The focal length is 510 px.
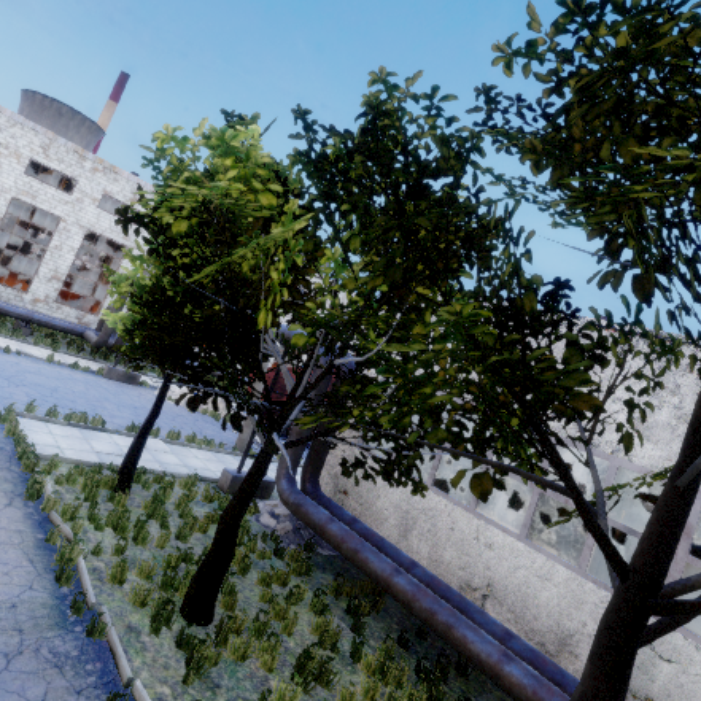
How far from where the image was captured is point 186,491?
14542mm

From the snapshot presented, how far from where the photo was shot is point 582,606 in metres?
11.1

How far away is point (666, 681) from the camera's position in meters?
9.98

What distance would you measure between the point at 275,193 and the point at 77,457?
9494 millimetres

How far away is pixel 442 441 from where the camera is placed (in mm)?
5776

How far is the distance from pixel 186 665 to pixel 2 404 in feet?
37.1

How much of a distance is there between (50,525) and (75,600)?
8.59 ft

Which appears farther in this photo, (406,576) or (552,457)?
(406,576)

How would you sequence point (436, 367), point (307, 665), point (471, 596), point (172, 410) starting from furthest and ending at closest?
1. point (172, 410)
2. point (436, 367)
3. point (471, 596)
4. point (307, 665)

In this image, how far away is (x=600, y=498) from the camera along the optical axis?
6325mm

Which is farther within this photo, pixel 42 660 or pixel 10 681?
pixel 42 660

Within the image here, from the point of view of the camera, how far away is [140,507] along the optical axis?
12327 millimetres

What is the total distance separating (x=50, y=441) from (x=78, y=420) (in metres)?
2.21

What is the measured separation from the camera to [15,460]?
11903 mm

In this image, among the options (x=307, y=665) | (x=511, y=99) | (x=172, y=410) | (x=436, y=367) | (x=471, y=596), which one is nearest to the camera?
(x=511, y=99)

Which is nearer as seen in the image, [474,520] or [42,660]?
[42,660]

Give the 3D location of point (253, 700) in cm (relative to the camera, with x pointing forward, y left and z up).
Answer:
(790, 144, -496)

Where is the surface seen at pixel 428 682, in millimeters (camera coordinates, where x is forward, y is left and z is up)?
(10142, -1356, -5918)

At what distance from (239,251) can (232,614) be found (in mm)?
6877

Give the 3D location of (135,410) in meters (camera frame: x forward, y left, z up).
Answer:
(20.76, 8.88, -2.36)

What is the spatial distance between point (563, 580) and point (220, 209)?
33.6ft

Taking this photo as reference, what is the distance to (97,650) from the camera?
7.42 meters

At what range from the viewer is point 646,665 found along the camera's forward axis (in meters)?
10.2
